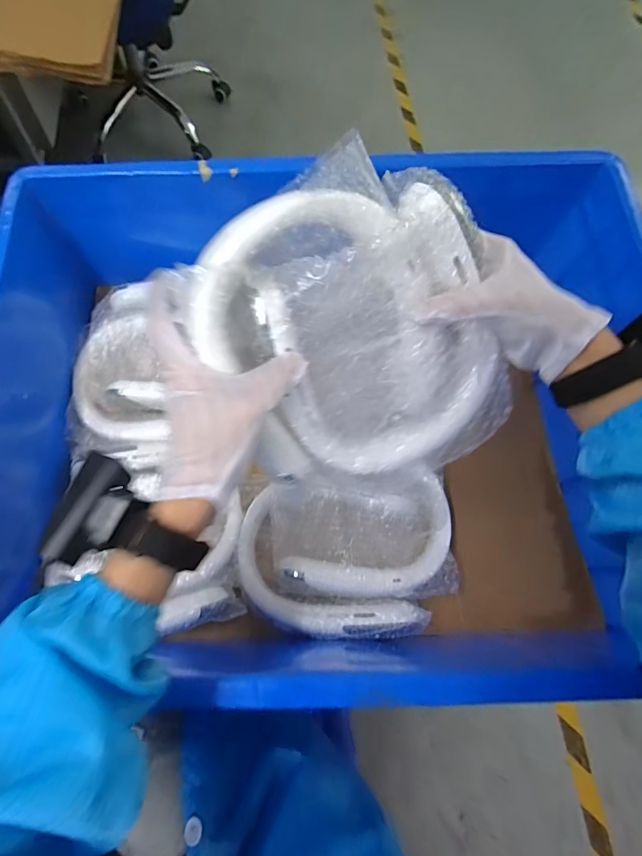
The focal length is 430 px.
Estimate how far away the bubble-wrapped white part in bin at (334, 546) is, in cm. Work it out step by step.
Opposite edges: (236, 564), (456, 564)
Physical size ≈ 26.5 cm
Size in the image = 456 − 236 = 220 px
Depth = focal length × physical size ÷ size in the image = 430 × 26.5 ÷ 220 = 51.8 cm
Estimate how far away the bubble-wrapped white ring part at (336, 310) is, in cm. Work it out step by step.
Opposite edges: (349, 133), (349, 475)
Physical size ≈ 25.3 cm
Size in the image = 475 − 133 = 342 px
Depth = focal length × physical size ÷ size in the image = 430 × 25.3 ÷ 342 = 31.8 cm
